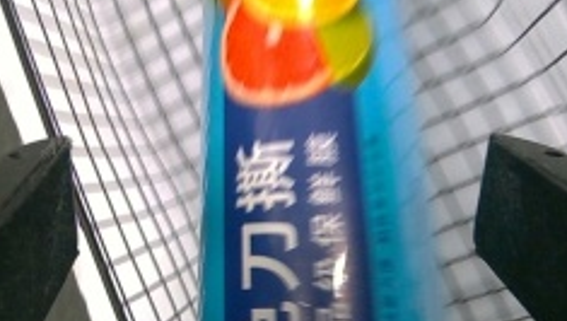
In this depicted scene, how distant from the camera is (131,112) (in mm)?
226

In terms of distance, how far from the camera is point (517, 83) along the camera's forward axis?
0.207 m

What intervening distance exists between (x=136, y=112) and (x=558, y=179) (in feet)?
0.592

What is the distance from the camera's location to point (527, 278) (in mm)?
96

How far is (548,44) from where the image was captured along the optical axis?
0.661ft

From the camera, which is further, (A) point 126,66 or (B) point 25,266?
(A) point 126,66

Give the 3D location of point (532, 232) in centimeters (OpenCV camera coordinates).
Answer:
(4.1, 1.2, 9.3)

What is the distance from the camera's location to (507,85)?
207 millimetres

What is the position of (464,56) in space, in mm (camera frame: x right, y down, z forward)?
(68, -40, 207)

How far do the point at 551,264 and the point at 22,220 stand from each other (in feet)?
0.271

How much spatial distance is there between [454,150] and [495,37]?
4.5 cm

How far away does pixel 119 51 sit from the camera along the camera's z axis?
23.3 cm

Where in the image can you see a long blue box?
(300, 208)

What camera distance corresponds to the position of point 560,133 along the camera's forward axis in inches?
8.10

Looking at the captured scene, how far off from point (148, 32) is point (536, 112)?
0.161 metres

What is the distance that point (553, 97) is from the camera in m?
0.205
